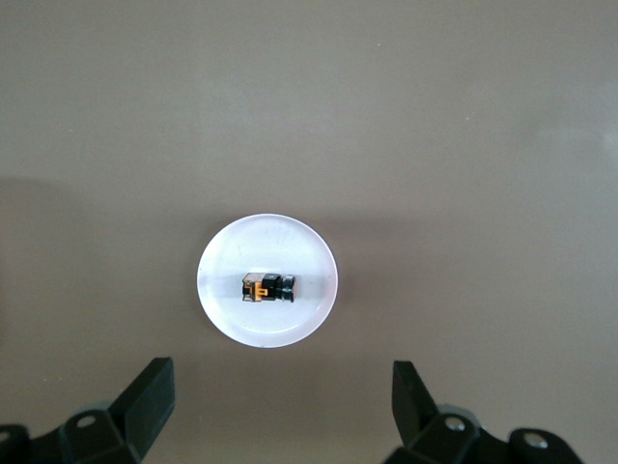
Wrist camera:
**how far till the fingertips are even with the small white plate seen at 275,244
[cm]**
34.1

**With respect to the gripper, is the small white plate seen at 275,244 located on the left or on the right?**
left

